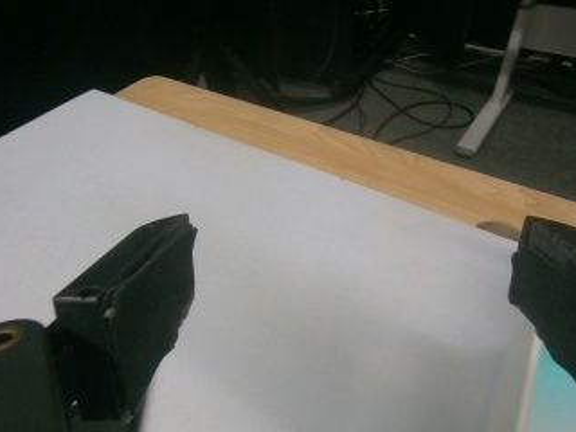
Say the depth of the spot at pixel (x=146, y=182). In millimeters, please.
407 millimeters, roughly.
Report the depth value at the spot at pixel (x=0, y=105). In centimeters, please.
112.3 centimeters or so.
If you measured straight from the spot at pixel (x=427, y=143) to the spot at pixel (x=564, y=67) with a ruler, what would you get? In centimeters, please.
That's roughly 90.0 centimeters.
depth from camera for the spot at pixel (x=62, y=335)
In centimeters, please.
Depth: 6.5 centimeters.
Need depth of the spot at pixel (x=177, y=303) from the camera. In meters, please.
It's about 0.086 meters away.
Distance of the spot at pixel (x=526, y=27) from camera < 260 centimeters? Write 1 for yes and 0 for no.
1
